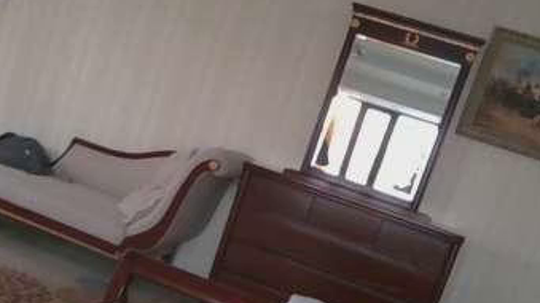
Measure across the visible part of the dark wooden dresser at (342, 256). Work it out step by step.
True size ~ 113.3 cm
Endpoints: (229, 217), (441, 291)
Apparent size = sqrt((441 - 229)**2 + (291 - 217)**2) = 225 px
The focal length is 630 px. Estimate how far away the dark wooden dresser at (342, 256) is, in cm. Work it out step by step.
Distance = focal length * true size / apparent size = 630 * 113.3 / 225 = 317.2 cm
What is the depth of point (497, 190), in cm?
345.8
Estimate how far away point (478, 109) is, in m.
3.436
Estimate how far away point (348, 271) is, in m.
3.200
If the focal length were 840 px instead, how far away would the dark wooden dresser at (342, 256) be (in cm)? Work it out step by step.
Distance = focal length * true size / apparent size = 840 * 113.3 / 225 = 423.0 cm
